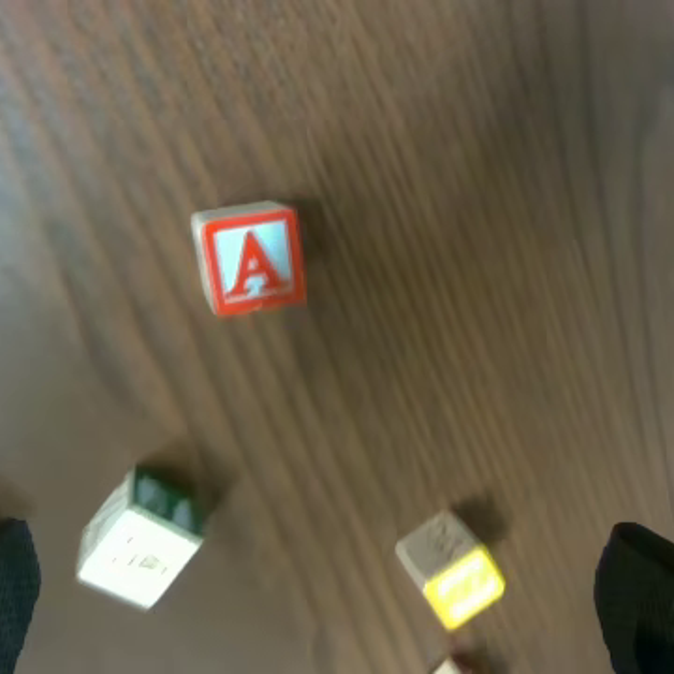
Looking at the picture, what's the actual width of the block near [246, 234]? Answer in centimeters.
3 cm
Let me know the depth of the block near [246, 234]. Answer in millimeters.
187 mm
